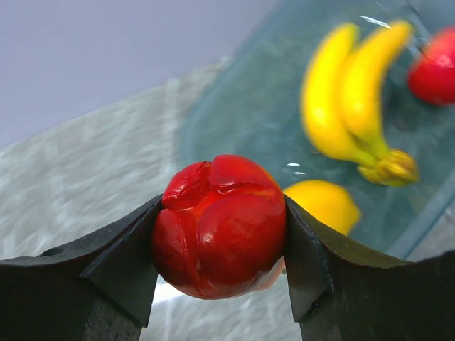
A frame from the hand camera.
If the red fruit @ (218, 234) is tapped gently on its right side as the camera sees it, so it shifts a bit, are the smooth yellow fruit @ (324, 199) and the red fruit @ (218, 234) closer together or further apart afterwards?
further apart
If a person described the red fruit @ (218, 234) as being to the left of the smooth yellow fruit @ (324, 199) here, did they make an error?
no
